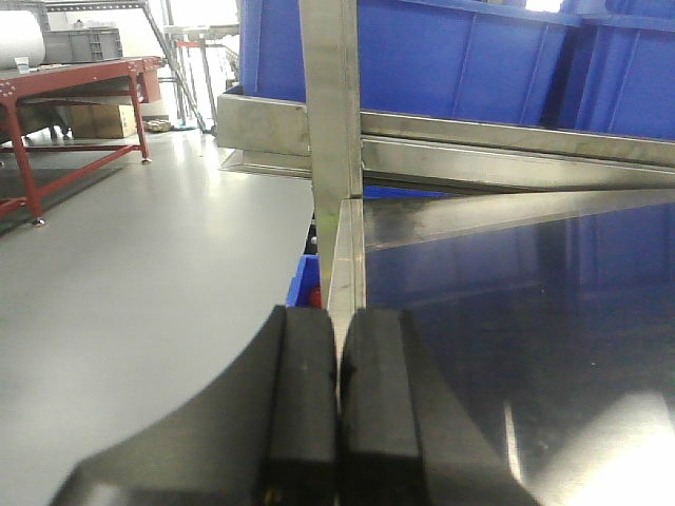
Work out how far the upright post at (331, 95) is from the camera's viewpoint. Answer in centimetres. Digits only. 60.9
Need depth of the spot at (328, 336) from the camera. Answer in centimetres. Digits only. 10.2
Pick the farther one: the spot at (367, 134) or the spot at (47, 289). spot at (47, 289)
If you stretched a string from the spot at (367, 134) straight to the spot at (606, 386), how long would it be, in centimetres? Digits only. 45.1
